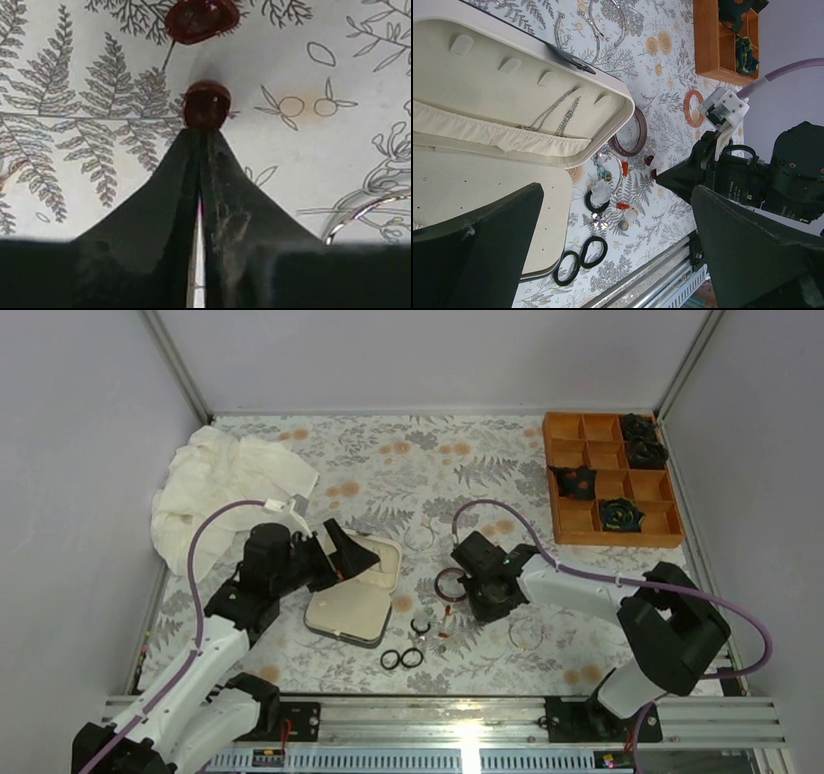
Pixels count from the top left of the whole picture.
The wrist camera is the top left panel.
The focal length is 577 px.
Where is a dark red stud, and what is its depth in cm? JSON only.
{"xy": [205, 104], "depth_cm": 14.9}
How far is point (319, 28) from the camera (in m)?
0.140
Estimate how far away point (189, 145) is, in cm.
12.9
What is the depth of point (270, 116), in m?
0.155
